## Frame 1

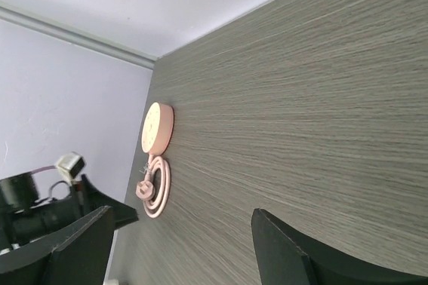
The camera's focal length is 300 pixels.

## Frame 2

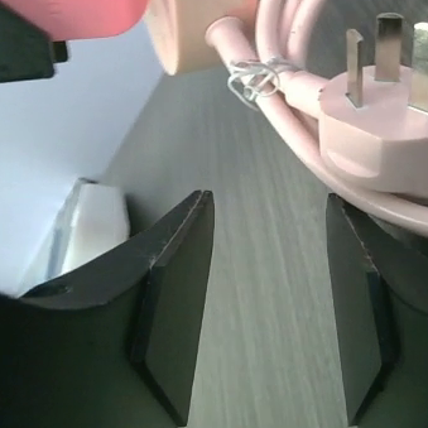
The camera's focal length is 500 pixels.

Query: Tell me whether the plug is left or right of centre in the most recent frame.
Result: right
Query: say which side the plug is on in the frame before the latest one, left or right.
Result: left
